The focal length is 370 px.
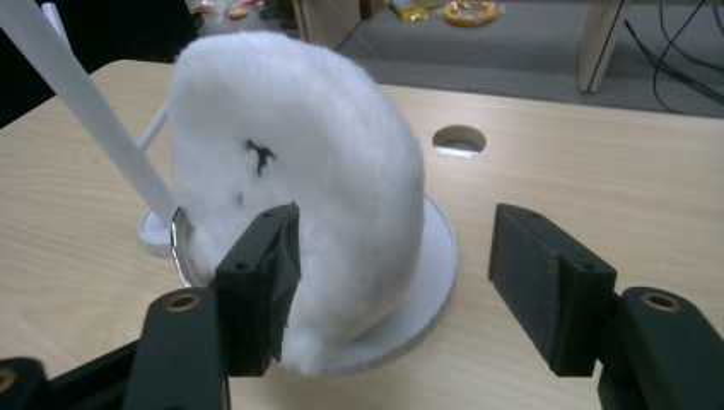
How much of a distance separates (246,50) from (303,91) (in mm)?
34

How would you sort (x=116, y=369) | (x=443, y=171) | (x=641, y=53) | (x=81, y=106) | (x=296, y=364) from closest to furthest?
(x=116, y=369) → (x=296, y=364) → (x=81, y=106) → (x=443, y=171) → (x=641, y=53)

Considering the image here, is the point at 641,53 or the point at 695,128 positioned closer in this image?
the point at 695,128

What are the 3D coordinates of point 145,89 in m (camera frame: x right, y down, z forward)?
(-0.290, -0.155, 0.496)

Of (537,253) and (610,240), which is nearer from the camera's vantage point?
(537,253)

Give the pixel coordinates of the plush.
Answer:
(299, 171)

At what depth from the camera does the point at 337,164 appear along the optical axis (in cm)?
12.1

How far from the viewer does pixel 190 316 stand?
0.062 meters

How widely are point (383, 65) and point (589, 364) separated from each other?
1828 mm

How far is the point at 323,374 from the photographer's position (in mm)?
222

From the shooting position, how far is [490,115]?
0.380m

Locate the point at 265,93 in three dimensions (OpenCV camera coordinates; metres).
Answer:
(-0.034, -0.040, 0.132)

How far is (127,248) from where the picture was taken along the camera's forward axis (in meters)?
0.308

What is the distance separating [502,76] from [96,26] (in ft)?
4.792

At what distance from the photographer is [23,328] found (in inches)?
10.51

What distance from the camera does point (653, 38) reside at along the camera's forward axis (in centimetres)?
161.1

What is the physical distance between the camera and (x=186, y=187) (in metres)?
0.190

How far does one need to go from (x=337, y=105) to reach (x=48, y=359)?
10.91 inches
